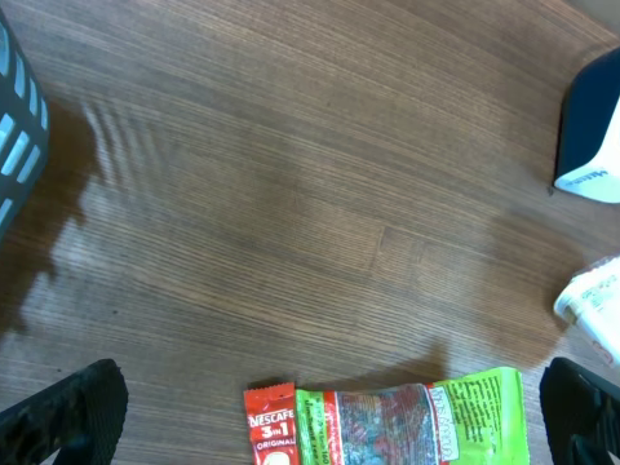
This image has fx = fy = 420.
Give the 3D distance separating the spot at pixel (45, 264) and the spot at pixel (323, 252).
about 0.180 m
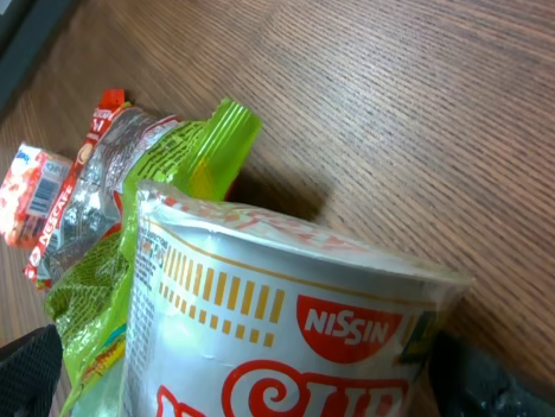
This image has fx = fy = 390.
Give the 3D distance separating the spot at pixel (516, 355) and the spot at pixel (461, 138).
about 0.076 m
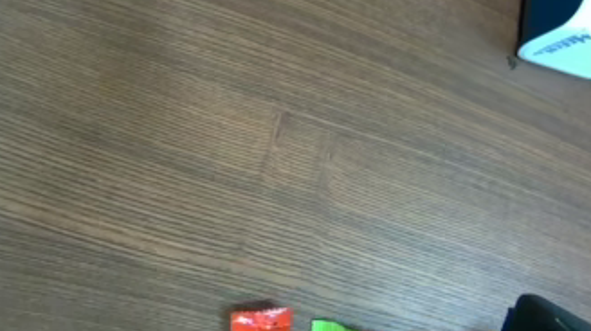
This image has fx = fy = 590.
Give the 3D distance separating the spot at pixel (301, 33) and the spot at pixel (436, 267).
about 0.164 m
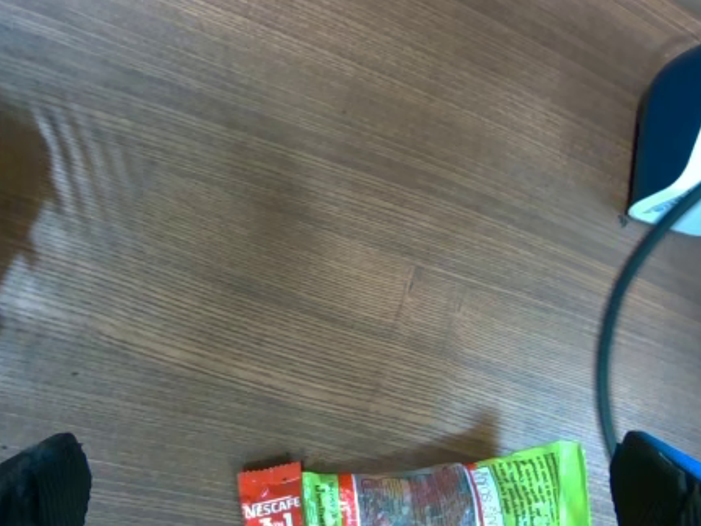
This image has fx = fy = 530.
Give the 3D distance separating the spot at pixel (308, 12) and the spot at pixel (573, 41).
about 0.201 m
